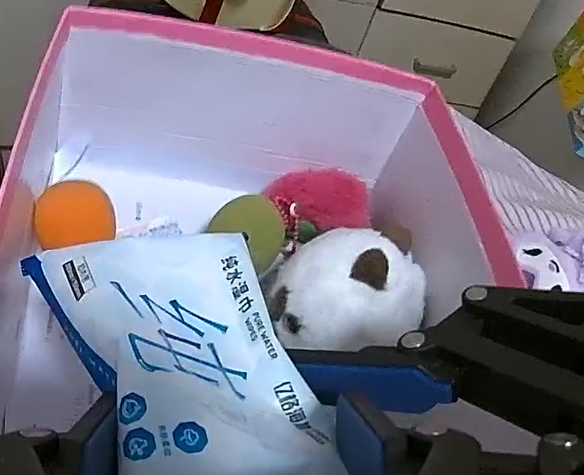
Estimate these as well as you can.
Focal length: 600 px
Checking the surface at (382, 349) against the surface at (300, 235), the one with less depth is the surface at (382, 349).
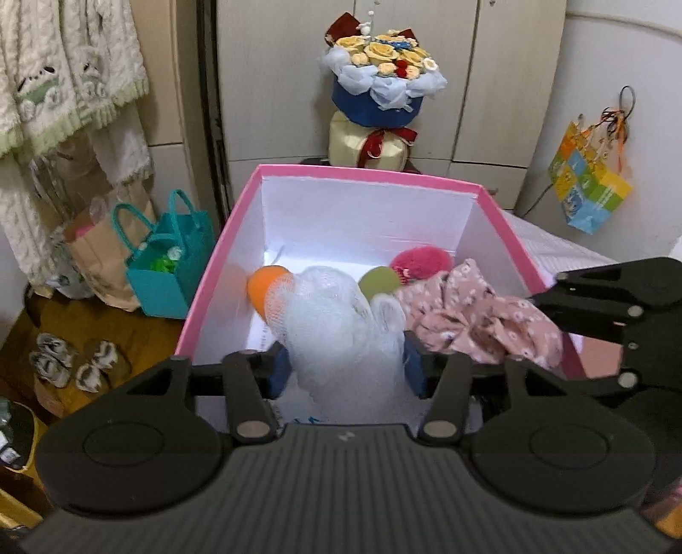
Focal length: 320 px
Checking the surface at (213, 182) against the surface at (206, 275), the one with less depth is the surface at (206, 275).
